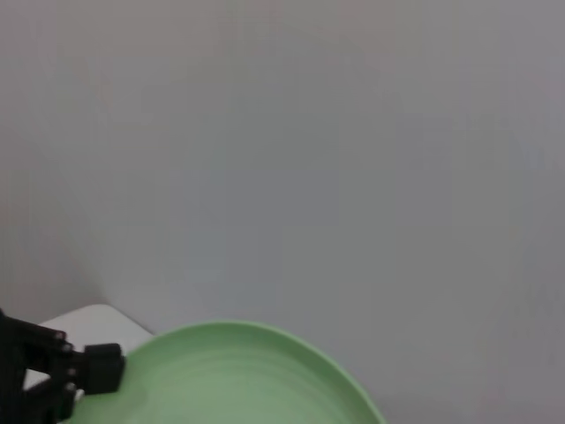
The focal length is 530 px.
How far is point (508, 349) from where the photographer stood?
40.4 centimetres

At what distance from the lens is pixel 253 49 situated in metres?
0.481

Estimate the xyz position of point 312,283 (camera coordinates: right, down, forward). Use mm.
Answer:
(23, 67, 511)

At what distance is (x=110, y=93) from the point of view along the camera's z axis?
0.632 metres

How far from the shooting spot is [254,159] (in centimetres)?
51.8

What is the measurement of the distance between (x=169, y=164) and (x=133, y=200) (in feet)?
0.306

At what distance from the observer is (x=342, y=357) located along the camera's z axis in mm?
514

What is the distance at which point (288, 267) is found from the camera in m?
0.527

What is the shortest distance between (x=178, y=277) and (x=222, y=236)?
106 mm

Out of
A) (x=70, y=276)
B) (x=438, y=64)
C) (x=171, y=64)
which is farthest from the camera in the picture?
(x=70, y=276)

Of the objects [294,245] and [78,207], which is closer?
[294,245]

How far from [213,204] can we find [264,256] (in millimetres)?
83

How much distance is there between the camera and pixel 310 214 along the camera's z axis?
491 mm

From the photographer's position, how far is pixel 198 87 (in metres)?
0.540

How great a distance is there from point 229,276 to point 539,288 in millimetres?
320

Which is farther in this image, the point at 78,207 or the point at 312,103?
the point at 78,207

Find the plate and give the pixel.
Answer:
(237, 380)

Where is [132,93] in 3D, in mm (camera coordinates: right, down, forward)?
(-175, -135, 606)
